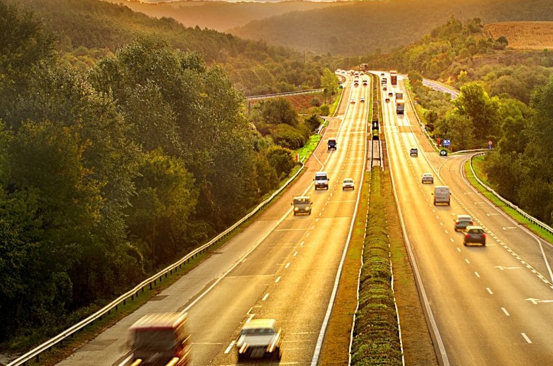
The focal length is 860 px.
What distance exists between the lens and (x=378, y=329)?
35909 millimetres

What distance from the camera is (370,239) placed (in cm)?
6644

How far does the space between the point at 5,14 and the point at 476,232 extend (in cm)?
4499

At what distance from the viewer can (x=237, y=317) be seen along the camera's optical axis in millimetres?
45464

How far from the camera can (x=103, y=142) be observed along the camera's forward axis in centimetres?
5863

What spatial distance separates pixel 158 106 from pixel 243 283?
28505mm

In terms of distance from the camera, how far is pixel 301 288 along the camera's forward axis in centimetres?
5247

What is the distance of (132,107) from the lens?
78.2m

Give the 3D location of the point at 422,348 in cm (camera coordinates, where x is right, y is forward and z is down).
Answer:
(609, 3525, 696)

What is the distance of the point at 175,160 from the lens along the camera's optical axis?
75257 millimetres

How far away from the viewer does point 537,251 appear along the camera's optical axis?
205 ft

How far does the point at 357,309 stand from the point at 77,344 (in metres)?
13.4

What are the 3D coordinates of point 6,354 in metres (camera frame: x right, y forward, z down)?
(-11.80, 39.64, 7.63)

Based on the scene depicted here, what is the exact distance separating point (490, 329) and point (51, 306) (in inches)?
955

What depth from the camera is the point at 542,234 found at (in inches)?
2793

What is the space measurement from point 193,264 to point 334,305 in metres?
21.4

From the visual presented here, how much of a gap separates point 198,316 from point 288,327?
6559 millimetres

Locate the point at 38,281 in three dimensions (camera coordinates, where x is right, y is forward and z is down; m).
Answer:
(-12.12, 46.19, 5.13)
